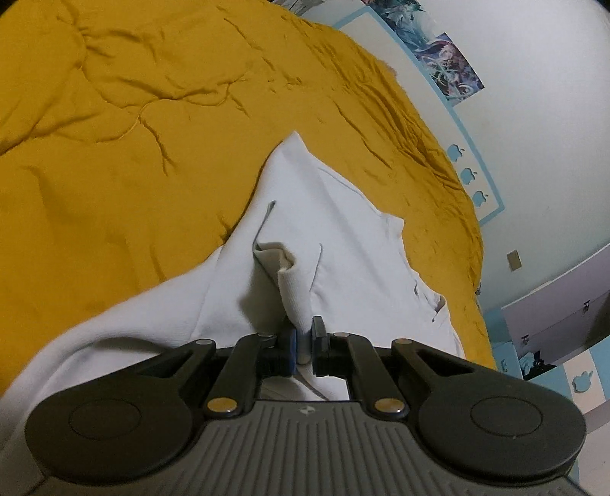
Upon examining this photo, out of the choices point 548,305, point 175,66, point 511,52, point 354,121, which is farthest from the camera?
point 548,305

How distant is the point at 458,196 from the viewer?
1.412 metres

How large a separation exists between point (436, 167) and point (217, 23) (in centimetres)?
130.4

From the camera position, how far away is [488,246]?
1747 millimetres

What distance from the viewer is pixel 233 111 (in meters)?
0.232

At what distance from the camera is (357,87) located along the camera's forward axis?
1103 mm

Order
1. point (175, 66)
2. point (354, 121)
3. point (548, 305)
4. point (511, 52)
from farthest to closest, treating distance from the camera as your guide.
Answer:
point (548, 305) > point (511, 52) > point (354, 121) > point (175, 66)

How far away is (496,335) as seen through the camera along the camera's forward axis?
5.647 ft

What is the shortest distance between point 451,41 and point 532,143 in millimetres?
831

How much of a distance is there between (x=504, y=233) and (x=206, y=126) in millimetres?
2076

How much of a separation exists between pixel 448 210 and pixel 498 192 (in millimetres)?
625

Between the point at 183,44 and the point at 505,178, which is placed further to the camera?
the point at 505,178

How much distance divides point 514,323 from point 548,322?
0.308 metres

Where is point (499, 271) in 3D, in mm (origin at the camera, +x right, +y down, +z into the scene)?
(1434, 133, 1805)

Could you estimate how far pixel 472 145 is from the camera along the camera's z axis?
1.488 metres

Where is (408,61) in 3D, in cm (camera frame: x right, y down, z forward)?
(61.4, -117.8, 138.7)

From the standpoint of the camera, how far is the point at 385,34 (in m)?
1.347

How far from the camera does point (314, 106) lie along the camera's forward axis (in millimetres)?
475

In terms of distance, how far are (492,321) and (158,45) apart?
237.1cm

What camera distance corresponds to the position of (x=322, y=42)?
1021 mm

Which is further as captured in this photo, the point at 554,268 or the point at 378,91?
the point at 554,268

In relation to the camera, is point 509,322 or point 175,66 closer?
point 175,66

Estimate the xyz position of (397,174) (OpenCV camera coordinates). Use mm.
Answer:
(294, -263, 894)
